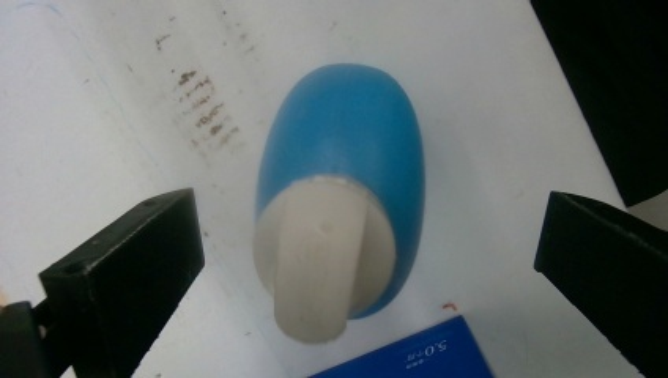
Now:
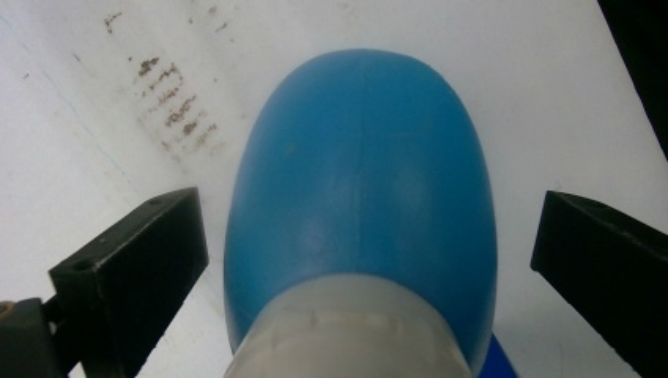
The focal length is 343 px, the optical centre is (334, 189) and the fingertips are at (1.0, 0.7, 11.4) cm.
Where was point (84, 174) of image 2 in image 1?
[123, 163]
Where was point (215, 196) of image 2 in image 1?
[233, 187]
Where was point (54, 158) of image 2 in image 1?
[100, 149]
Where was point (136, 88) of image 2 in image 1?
[175, 95]
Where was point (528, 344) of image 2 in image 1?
[497, 333]
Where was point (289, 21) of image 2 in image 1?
[303, 47]
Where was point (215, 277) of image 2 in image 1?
[226, 260]
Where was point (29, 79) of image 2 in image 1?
[88, 83]
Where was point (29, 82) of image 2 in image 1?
[88, 86]
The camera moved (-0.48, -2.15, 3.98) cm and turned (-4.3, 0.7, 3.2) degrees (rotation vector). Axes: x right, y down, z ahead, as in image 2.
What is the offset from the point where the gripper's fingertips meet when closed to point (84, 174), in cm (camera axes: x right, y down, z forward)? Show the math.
In image 1: (123, 163)
Lens distortion: small
Corrected for the turn = (123, 163) rotated by (4.3, -0.7, -3.2) degrees = (114, 149)
Disparity in x = 114 - 84 = 30 px
Pixels from centre = 114 - 334 = -220 px
Depth = (focal length * move right - pixels from centre * move ahead) / disparity = (343 * (-0.48) - (-220) * 3.98) / 30 = (-164.64 - (-875.6)) / 30 = 710.96 / 30 = 23.7 cm
Right of the camera ≈ -17.5 cm
Down from the camera ≈ -1.1 cm
From the fingertips = (right, down, depth) - fingertips = (-17.5, -1.1, 23.7) - (1.0, 0.7, 11.4) = (-18.5, -1.8, 12.3) cm
Between the fingers? no
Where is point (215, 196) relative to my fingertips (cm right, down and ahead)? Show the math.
In image 1: (233, 187)
Lens distortion: small
Corrected for the turn = (233, 187) rotated by (4.3, -0.7, -3.2) degrees = (227, 167)
Disparity in y = 167 - 196 = -29 px
Pixels from centre = 167 - 189 = -22 px
Depth = (focal length * move down - pixels from centre * move ahead) / disparity = (343 * (-2.15) - (-22) * 3.98) / (-29) = (-737.45 - (-87.56)) / (-29) = -649.89 / (-29) = 22.4 cm
Right of the camera = (x - centre x) * depth / focal length = (215 - 334) * 22.4 / 343 = -7.8 cm
Down from the camera = (y - centre y) * depth / focal length = (196 - 189) * 22.4 / 343 = 0.5 cm
From the fingertips = (right, down, depth) - fingertips = (-7.8, 0.5, 22.4) - (1.0, 0.7, 11.4) = (-8.8, -0.2, 11.0) cm
Between the fingers? no
